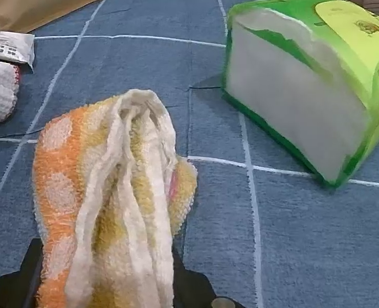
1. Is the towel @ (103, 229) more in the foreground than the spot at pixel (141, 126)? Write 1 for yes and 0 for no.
1
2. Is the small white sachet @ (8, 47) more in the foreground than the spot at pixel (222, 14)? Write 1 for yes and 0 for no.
1
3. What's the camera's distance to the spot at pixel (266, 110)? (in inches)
about 6.9 in
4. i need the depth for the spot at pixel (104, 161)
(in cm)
about 10.0 cm
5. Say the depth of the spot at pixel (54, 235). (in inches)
about 3.4 in
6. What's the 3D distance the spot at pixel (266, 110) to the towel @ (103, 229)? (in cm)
about 12.1 cm
